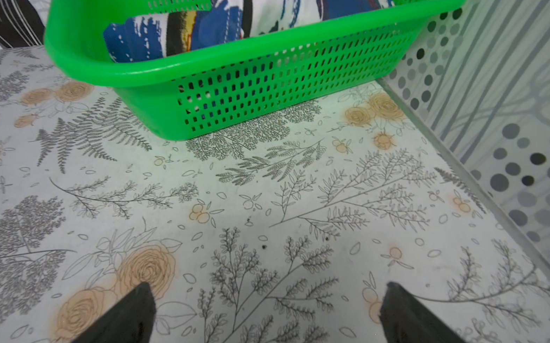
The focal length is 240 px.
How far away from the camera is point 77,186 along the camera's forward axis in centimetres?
20.0

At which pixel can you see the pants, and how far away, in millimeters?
[263, 6], 178 millimeters

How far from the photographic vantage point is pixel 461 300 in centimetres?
16.5

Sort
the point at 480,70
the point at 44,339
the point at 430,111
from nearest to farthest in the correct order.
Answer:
1. the point at 44,339
2. the point at 480,70
3. the point at 430,111

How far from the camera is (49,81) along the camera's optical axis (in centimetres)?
27.6

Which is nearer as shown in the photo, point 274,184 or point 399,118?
point 274,184

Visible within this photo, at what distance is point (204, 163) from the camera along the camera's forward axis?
0.220m

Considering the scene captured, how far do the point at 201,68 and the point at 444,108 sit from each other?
0.994 ft

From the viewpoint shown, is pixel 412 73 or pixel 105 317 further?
pixel 412 73

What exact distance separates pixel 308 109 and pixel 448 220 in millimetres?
162

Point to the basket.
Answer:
[281, 90]

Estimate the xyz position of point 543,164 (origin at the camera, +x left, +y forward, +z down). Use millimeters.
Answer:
(-245, 222, -7)

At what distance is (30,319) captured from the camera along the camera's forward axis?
0.483 feet

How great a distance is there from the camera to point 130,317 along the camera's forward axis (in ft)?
0.260

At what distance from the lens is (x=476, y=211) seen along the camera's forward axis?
203 millimetres

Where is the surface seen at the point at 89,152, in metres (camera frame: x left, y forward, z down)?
(0.178, 0.220, -0.017)

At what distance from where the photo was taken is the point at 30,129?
23.3 cm

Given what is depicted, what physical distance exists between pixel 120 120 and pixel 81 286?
0.155m

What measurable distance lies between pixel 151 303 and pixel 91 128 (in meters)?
0.221
